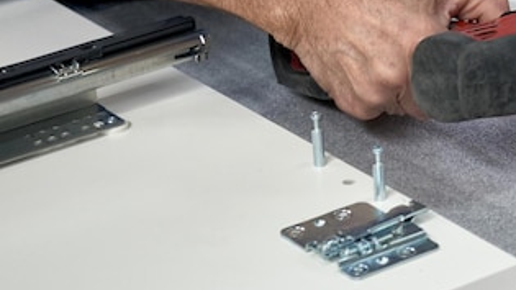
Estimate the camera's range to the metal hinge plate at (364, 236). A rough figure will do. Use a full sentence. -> The distance from the camera to the metal hinge plate at (364, 236) is 1.3 meters.
